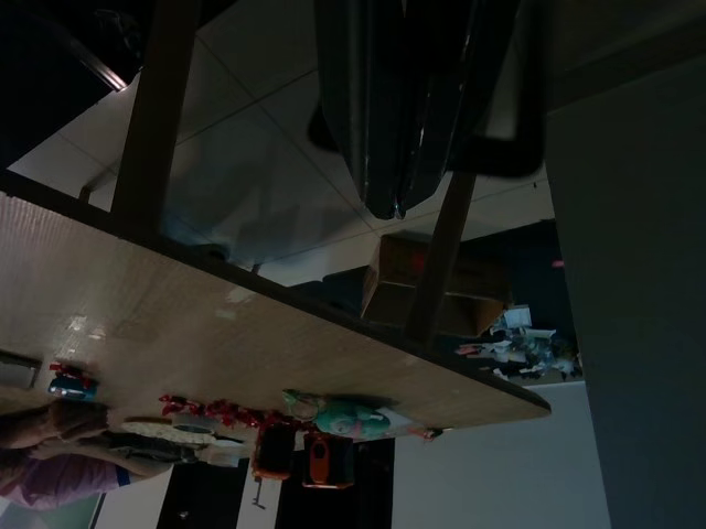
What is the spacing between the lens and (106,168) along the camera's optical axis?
120.4cm

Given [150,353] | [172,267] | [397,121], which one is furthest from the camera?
[150,353]

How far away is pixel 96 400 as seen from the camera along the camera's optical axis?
2.372 ft

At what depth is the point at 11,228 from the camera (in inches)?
10.86

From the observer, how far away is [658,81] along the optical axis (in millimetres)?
810

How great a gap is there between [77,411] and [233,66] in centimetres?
73.1

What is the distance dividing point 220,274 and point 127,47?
0.77 metres

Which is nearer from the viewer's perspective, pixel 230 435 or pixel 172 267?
pixel 172 267

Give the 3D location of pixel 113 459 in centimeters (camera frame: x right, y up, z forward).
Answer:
(-58.6, -46.3, 104.6)

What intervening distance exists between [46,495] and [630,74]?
5.175 ft

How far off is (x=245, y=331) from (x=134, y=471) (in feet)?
3.09

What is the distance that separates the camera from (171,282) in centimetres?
32.5

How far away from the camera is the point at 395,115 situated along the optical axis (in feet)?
0.23

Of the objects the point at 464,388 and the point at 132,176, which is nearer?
the point at 132,176

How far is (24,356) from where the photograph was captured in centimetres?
53.0

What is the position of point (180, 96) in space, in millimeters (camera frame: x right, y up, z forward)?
(-187, 182, 465)

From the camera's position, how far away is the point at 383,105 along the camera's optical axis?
0.07 meters

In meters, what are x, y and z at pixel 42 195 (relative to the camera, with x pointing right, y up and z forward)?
(-0.187, 0.043, 0.260)

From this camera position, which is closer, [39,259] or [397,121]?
[397,121]

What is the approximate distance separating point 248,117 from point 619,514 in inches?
39.93

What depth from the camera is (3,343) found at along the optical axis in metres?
0.50

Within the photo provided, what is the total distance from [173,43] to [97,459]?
1.06 meters

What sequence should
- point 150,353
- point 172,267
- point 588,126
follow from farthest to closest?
1. point 588,126
2. point 150,353
3. point 172,267
